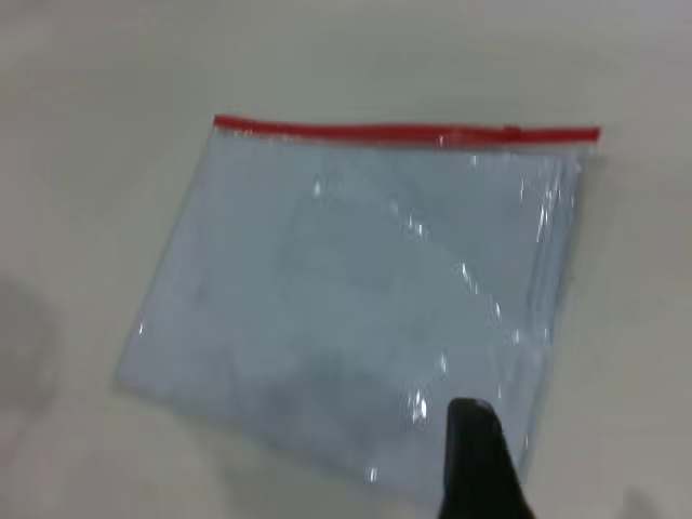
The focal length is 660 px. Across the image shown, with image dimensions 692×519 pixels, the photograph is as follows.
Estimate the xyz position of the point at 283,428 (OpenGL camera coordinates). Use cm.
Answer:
(-3.7, -10.8, -43.6)

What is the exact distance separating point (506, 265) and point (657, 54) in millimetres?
164

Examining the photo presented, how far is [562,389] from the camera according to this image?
37.1cm

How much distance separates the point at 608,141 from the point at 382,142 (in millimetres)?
153

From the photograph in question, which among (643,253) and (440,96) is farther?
(440,96)

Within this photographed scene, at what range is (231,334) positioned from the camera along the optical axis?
0.481m

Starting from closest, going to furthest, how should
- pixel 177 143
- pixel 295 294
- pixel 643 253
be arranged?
1. pixel 643 253
2. pixel 295 294
3. pixel 177 143

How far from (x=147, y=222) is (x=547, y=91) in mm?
333

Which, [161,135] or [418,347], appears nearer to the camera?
[418,347]

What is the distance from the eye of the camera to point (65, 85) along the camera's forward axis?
2.206 feet

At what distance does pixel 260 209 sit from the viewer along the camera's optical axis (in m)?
0.511

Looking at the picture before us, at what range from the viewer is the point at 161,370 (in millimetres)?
500

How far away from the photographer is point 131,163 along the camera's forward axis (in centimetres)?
59.3

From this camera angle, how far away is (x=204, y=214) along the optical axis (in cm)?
53.5

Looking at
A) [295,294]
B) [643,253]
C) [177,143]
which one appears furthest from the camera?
[177,143]

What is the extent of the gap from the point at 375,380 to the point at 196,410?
0.140m

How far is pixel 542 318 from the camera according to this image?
0.388 metres

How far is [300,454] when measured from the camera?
0.425 m

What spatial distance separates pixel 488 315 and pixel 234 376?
0.185 metres

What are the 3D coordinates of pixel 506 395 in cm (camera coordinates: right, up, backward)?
(9.6, -7.5, -38.1)

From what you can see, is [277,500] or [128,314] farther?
[128,314]

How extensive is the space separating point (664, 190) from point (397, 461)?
0.731 feet

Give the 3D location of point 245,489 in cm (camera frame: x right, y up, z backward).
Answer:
(-6.2, -14.7, -43.5)
